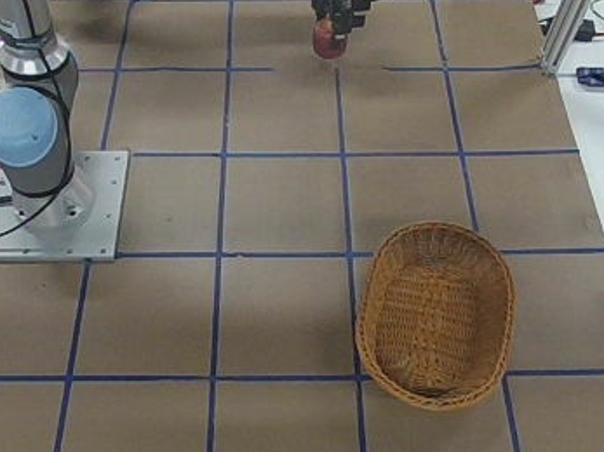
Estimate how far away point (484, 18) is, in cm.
150.4
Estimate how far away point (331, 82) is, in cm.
140.1
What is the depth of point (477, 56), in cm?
144.3
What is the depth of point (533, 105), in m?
1.362
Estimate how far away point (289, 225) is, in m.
1.218
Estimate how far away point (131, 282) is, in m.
1.156
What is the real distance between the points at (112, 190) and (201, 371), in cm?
41.7
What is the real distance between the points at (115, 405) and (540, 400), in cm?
68.7
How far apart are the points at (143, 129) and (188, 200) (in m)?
0.210
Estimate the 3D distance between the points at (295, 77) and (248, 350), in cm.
65.7
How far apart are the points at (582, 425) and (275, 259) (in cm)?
57.9
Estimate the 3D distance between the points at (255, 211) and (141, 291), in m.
0.265
